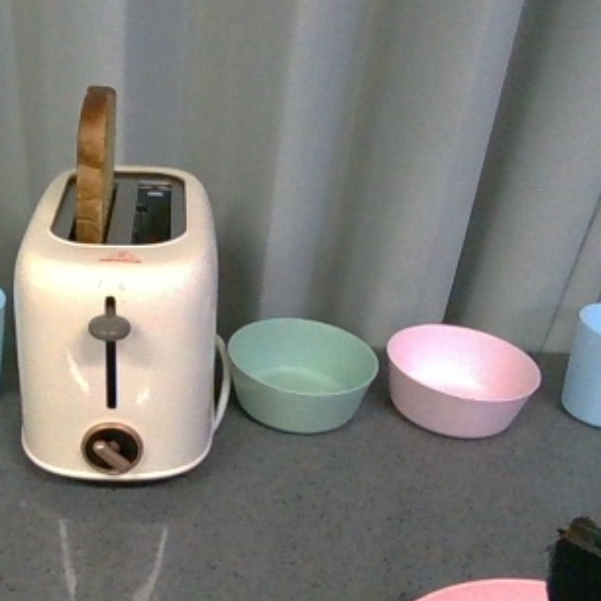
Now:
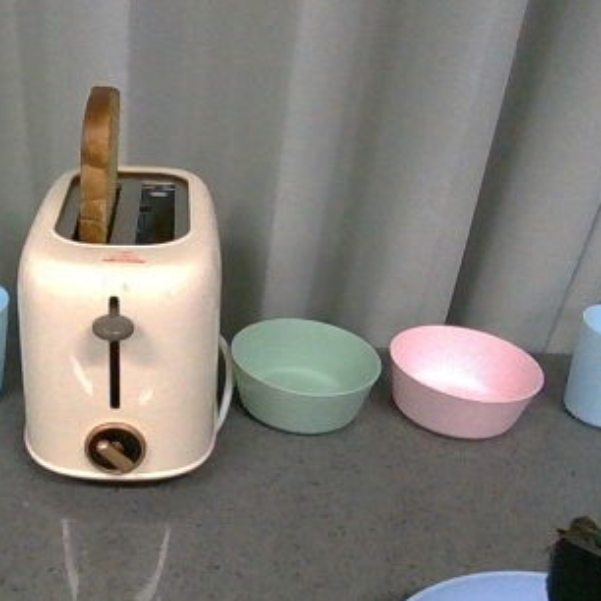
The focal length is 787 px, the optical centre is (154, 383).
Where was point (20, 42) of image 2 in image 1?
[16, 41]
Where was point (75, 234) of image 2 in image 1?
[72, 234]
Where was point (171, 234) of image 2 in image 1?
[168, 234]
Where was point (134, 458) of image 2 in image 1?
[131, 458]
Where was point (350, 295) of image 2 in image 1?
[347, 295]
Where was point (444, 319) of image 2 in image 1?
[442, 318]
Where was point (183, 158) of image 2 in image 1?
[180, 158]
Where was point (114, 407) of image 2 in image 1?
[111, 407]
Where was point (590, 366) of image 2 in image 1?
[587, 365]
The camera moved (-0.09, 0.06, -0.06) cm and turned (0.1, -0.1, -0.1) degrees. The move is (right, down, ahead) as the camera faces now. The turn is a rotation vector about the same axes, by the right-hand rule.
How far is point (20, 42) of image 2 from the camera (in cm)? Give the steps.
Match in image 1: (16, 41)
Lens distortion: small
With the camera's turn undone = (16, 41) rotated by (-0.1, 0.1, 0.1) degrees = (18, 42)
Parallax in x = 18 - 20 = -2 px, too small to triangulate
Depth ~ 62.0 cm
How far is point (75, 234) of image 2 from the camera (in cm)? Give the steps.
Match in image 1: (72, 234)
Lens distortion: small
With the camera's turn undone = (72, 234) rotated by (-0.1, 0.1, 0.1) degrees = (74, 235)
Parallax in x = 74 - 75 = -1 px, too small to triangulate
Depth ~ 52.8 cm
